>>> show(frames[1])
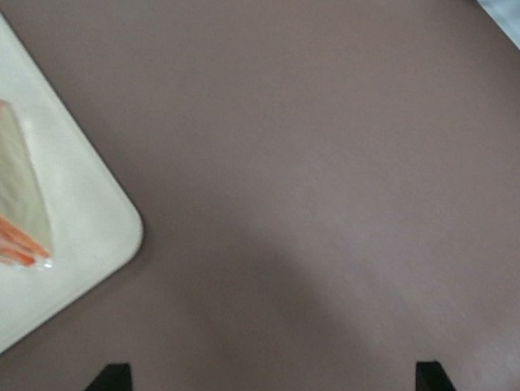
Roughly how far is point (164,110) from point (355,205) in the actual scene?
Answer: About 19.5 cm
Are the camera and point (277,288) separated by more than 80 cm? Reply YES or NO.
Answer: NO
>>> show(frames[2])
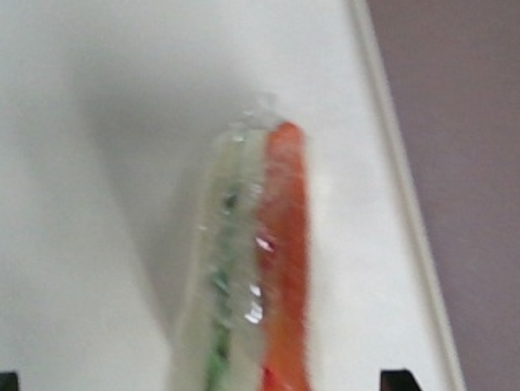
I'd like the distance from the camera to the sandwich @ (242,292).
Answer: About 24.3 cm
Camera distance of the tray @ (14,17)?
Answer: About 30.9 cm
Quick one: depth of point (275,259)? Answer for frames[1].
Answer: About 44.0 cm
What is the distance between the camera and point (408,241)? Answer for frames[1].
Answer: About 43.1 cm
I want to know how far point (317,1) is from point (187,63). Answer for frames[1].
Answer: About 13.5 cm
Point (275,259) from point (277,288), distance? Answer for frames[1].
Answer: About 2.6 cm
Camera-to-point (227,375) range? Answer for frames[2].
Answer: About 22.4 cm
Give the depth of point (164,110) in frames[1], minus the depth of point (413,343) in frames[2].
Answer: 14.9 cm
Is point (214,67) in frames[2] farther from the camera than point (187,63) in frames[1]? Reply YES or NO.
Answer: NO
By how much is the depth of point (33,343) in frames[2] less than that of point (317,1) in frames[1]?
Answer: 14.2 cm
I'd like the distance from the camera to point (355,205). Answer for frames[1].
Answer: About 43.8 cm
